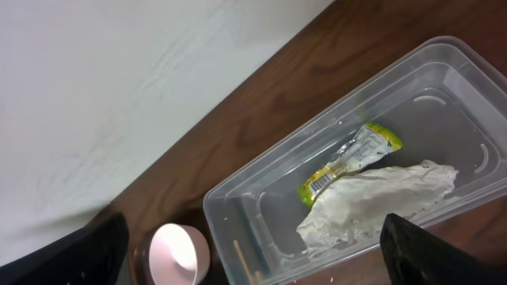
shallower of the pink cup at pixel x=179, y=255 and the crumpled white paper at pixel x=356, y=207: The crumpled white paper.
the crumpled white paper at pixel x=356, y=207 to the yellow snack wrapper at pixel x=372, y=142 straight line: 7.9 cm.
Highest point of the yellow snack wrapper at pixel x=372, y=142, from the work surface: 3.9 cm.
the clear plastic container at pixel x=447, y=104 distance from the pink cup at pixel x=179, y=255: 47.2 cm.
